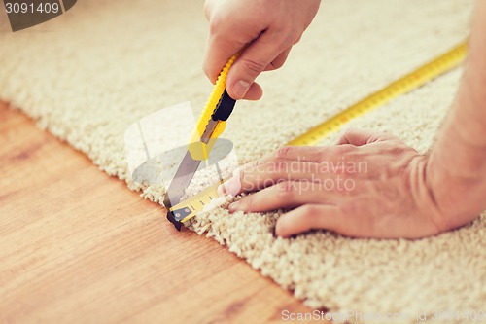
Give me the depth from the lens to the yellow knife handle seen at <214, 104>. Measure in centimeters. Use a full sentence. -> The distance from the camera to the yellow knife handle seen at <214, 104> is 60.0 centimeters.
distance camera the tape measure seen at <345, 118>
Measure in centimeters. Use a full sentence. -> The z-distance from the camera to the tape measure seen at <345, 118> is 71.3 centimeters.
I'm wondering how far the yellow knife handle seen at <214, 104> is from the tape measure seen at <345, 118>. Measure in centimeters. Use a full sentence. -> Going straight from the tape measure seen at <345, 118> to the yellow knife handle seen at <214, 104> covers 16.0 centimeters.
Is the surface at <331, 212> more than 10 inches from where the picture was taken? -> Yes.
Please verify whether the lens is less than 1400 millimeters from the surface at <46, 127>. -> Yes.
